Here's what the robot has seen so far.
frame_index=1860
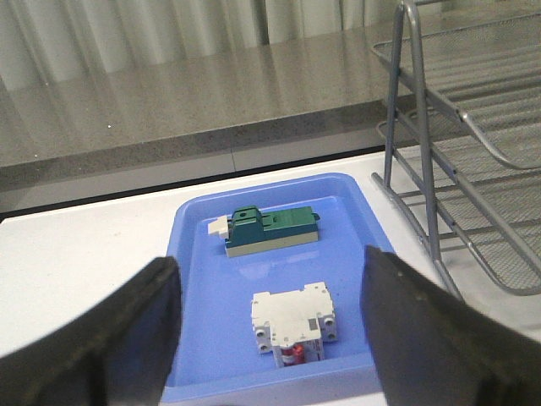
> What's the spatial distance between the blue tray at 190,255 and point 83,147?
0.313 m.
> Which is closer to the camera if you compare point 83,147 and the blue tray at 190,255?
The blue tray at 190,255.
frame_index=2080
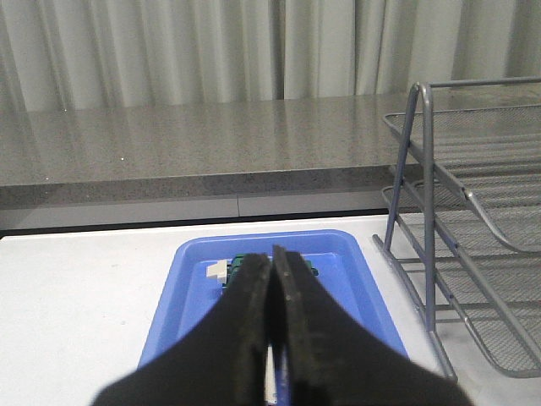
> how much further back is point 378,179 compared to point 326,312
0.634 m.
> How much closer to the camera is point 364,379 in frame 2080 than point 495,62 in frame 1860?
0.481 m.
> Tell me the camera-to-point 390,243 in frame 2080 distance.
0.603 m.
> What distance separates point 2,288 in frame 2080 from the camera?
0.599 m.
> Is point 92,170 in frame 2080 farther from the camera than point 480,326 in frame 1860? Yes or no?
Yes.
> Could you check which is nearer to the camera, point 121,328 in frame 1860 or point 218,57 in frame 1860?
Point 121,328 in frame 1860.
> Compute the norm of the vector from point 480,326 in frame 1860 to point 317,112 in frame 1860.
0.629 m.
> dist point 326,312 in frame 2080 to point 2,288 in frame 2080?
0.661 m.
